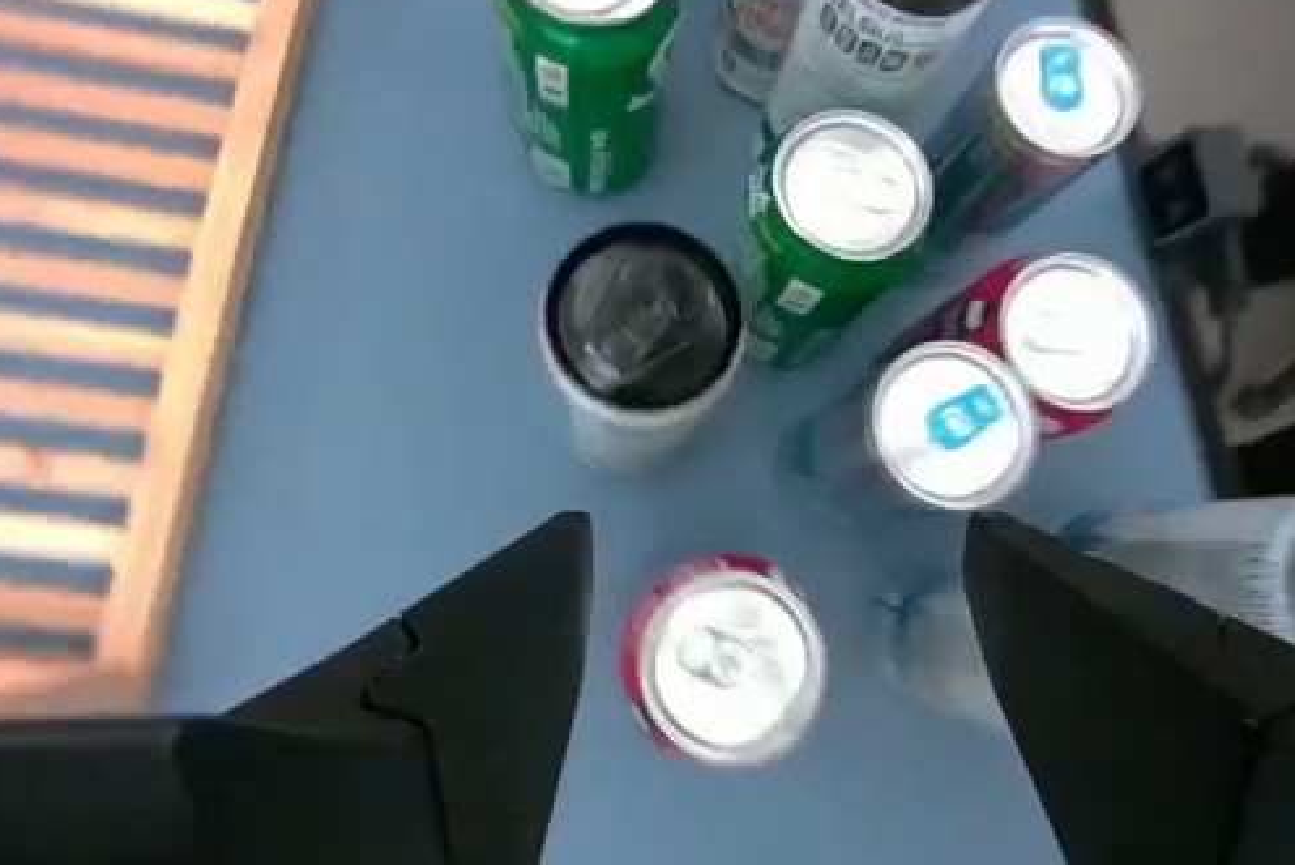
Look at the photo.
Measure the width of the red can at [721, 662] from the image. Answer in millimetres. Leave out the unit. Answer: 56
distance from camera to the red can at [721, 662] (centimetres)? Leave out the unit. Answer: 24.2
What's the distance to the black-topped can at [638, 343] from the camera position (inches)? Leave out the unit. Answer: 9.1
